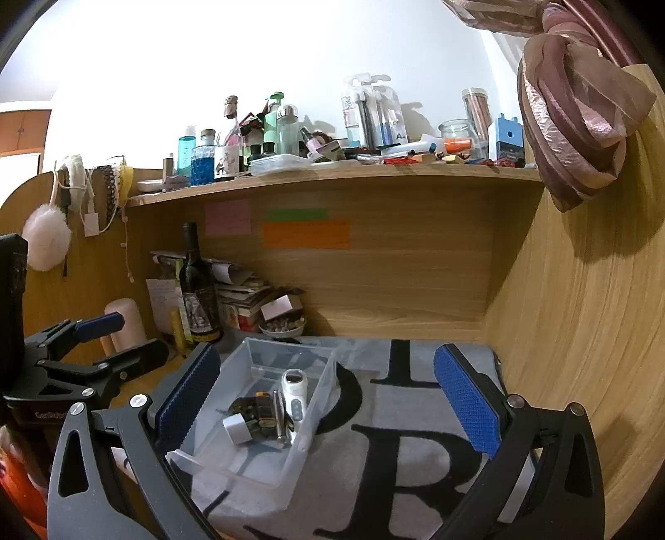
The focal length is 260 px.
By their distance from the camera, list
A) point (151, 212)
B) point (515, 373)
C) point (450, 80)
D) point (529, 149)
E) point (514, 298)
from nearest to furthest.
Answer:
point (529, 149) → point (515, 373) → point (514, 298) → point (450, 80) → point (151, 212)

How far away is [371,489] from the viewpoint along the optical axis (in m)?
0.214

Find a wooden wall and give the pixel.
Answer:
(582, 332)

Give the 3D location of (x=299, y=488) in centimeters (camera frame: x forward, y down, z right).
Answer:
(22.1, 24.6, -3.1)

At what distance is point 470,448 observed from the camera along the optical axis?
0.793 feet

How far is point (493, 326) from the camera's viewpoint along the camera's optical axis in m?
0.439

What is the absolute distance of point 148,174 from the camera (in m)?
0.475

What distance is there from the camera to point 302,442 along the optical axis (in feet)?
0.804

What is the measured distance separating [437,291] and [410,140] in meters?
0.328

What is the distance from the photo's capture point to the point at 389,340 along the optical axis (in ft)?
1.763

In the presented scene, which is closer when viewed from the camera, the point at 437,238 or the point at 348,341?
the point at 437,238

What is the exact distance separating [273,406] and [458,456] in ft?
0.883

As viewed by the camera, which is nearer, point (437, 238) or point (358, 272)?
point (437, 238)

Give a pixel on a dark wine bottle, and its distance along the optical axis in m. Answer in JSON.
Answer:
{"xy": [198, 287], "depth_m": 0.456}

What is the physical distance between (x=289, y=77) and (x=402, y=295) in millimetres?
592

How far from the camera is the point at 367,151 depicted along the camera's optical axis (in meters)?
0.328

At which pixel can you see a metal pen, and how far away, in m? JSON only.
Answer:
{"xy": [277, 416], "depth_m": 0.313}

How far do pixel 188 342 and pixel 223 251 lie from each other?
25.3cm

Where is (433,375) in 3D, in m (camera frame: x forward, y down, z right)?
(0.415, 0.182, 0.196)

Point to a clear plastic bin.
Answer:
[320, 399]

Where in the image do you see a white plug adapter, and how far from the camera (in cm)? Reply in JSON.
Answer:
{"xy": [238, 430], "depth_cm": 27.6}

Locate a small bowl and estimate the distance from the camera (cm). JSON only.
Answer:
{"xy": [283, 328], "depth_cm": 53.5}

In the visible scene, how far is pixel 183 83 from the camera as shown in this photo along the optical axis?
0.548 metres
